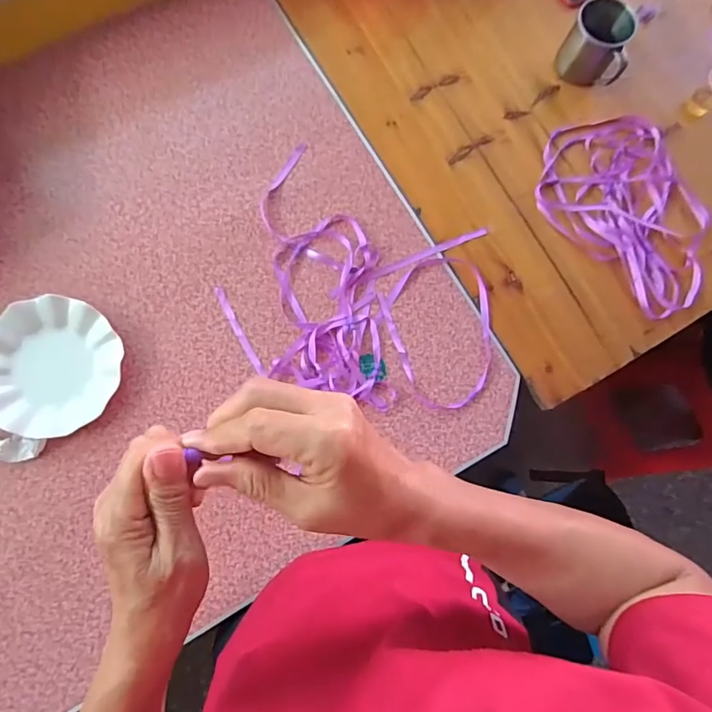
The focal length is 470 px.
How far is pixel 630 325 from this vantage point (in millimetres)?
716

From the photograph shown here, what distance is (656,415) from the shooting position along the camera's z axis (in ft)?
3.928

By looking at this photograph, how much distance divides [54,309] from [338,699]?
58.5 cm

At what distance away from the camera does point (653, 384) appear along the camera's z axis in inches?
46.35

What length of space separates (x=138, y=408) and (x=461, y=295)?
0.476m

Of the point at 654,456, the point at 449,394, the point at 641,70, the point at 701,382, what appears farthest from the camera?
the point at 654,456

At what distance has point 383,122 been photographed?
0.748 metres

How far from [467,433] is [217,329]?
375mm

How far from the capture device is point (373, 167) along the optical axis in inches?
28.59

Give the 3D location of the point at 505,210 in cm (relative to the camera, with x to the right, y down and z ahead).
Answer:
(22.0, -21.4, 73.4)

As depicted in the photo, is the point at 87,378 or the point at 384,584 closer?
the point at 384,584

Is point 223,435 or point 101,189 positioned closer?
point 223,435

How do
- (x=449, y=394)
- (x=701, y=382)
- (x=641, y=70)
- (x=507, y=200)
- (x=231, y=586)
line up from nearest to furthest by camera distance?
(x=231, y=586) → (x=449, y=394) → (x=507, y=200) → (x=641, y=70) → (x=701, y=382)

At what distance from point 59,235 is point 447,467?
62.6cm

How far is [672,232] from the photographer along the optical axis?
74.1 centimetres

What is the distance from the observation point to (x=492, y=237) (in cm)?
72.8

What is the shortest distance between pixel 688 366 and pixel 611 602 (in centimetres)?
97.3

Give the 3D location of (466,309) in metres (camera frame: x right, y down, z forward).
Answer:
(0.157, -0.066, 0.697)

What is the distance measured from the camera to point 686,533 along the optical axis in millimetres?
1388

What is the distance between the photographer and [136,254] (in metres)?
0.660

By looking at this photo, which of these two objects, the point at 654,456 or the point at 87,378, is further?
the point at 654,456

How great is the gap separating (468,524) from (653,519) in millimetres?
1433

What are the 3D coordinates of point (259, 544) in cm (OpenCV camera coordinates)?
(-12.7, 24.7, 60.0)
